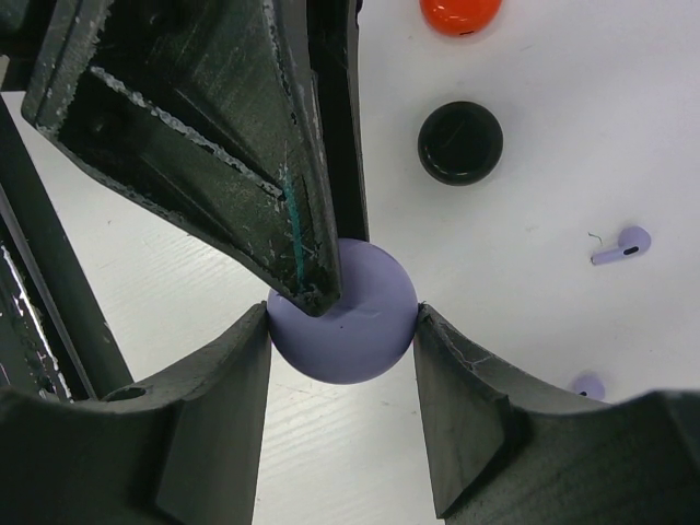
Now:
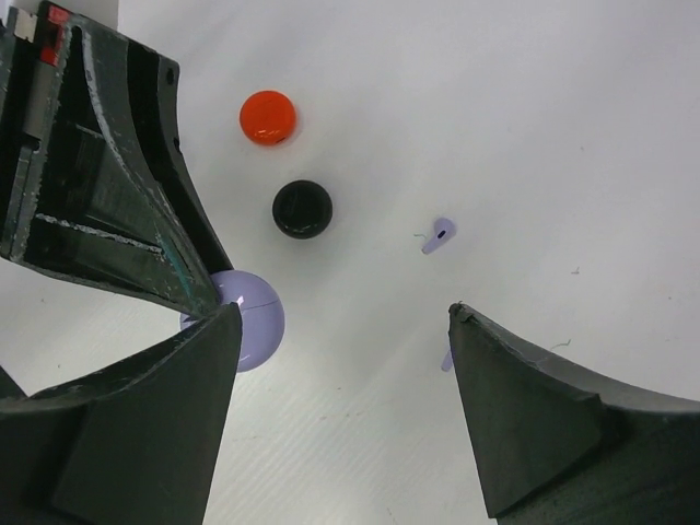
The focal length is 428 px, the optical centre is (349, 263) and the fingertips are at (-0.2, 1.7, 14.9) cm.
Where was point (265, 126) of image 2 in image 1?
[450, 3]
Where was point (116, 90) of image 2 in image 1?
out of view
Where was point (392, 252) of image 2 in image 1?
[550, 243]
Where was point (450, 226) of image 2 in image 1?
[646, 244]
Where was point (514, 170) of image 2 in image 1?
out of view
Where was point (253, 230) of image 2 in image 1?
[382, 144]
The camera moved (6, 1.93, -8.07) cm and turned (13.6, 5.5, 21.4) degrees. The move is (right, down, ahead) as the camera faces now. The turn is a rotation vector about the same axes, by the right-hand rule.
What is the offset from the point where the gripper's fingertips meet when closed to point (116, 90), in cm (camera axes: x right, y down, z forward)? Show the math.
In image 1: out of view, so can't triangulate
Depth ~ 16.3 cm
Right of the camera ~ -9.0 cm
Down from the camera ~ -6.7 cm
From the fingertips = (right, down, depth) - fingertips = (-9.0, -6.7, 16.3) - (-0.2, 1.7, 14.9) = (-8.8, -8.4, 1.4) cm
Between the fingers? no
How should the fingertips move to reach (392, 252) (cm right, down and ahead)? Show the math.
In image 1: (550, 243)
Lens distortion: small
With the camera's turn undone = (550, 243) rotated by (-13.6, -5.5, -21.4) degrees = (501, 280)
Shift in x = 501 - 392 = 109 px
Pixels from centre = 501 - 349 = 152 px
Depth = (focal length * move right - pixels from centre * move ahead) / shift = (428 * 6 - 152 * (-8.07)) / 109 = (2568 - (-1226.64)) / 109 = 3794.64 / 109 = 34.8 cm
Right of the camera = (x - centre x) * depth / focal length = (392 - 349) * 34.8 / 428 = 3.5 cm
Down from the camera = (y - centre y) * depth / focal length = (252 - 263) * 34.8 / 428 = -0.9 cm
From the fingertips = (right, down, depth) - fingertips = (3.5, -0.9, 34.8) - (-0.2, 1.7, 14.9) = (3.7, -2.6, 19.9) cm
Between the fingers? no
